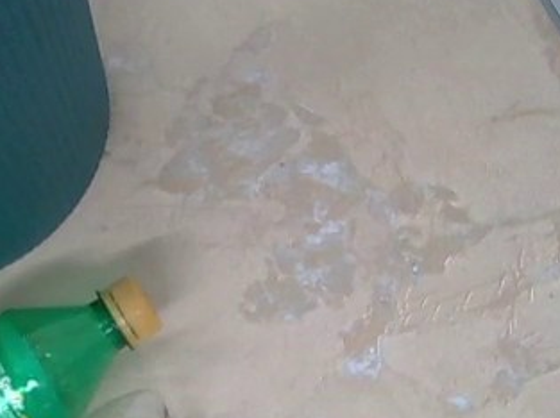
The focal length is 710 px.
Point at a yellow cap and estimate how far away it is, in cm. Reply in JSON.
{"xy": [129, 304], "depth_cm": 31.4}
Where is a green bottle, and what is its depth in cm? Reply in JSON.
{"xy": [2, 390], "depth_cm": 29.0}
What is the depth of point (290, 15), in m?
0.41
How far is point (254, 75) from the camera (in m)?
0.40
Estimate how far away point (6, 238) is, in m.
0.34
